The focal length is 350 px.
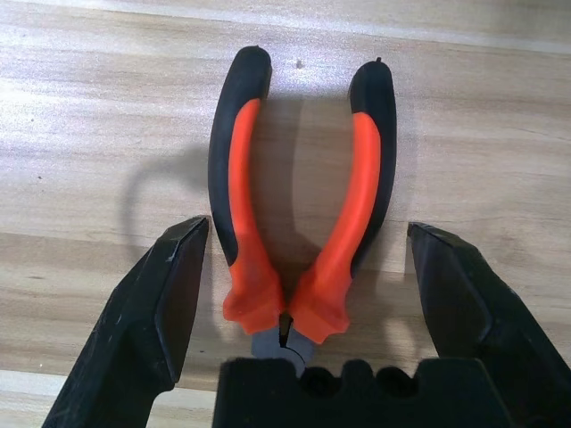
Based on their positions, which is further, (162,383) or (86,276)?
(86,276)

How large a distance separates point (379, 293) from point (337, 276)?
0.027m

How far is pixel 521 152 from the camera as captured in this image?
118 mm

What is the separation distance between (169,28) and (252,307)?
9.6cm

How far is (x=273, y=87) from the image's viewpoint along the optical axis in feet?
0.395

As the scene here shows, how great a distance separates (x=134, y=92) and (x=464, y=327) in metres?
0.124

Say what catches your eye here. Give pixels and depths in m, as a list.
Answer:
- orange-and-black pliers (357,198): 0.110 m

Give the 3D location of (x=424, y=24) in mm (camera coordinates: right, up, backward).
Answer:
(46, 60, -114)

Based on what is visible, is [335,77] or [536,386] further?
[335,77]

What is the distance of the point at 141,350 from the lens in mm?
84

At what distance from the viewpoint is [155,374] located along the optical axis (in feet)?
0.295

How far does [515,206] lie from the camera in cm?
12.1

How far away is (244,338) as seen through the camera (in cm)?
13.6

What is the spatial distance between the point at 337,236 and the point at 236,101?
0.053 metres

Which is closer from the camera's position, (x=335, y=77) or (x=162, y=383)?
(x=162, y=383)

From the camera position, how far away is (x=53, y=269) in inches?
5.31

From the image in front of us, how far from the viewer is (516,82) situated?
11.5 centimetres

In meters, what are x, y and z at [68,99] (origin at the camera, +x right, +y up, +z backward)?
(-0.074, 0.039, -0.124)
